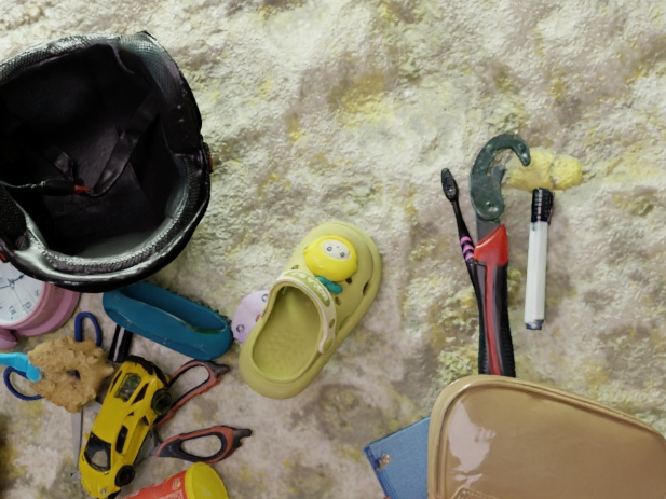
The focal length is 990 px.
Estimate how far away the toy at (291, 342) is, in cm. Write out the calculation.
Opposite edges: (313, 301), (252, 389)
Physical span across the view ≈ 10.7 cm
Apparent span = √((313 - 252)² + (389 - 301)²) = 107 px
Distance from the camera = focal length · physical span / apparent span = 990 · 10.7 / 107 = 99.0 cm
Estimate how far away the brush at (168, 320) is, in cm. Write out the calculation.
Opposite edges: (103, 294), (230, 347)
Physical span across the view ≈ 14.0 cm
Apparent span = √((230 - 103)² + (347 - 294)²) = 138 px
Distance from the camera = focal length · physical span / apparent span = 990 · 14.0 / 138 = 100.4 cm
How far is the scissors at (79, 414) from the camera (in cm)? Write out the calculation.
Opposite edges: (13, 396), (96, 316)
Physical span across the view ≈ 12.7 cm
Apparent span = √((96 - 13)² + (396 - 316)²) = 115 px
Distance from the camera = focal length · physical span / apparent span = 990 · 12.7 / 115 = 109.3 cm
